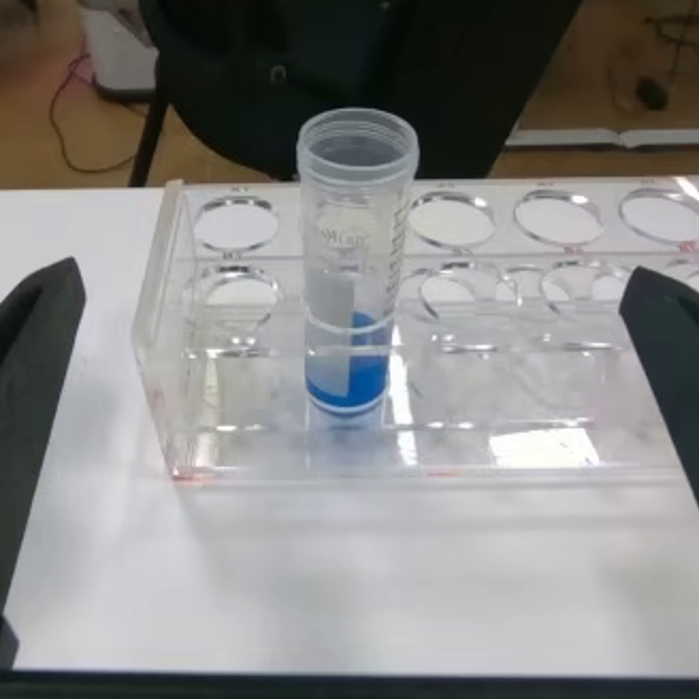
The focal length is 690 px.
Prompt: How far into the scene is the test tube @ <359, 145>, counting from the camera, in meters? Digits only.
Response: 0.174

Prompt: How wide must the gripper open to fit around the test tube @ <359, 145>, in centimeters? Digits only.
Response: 2.6

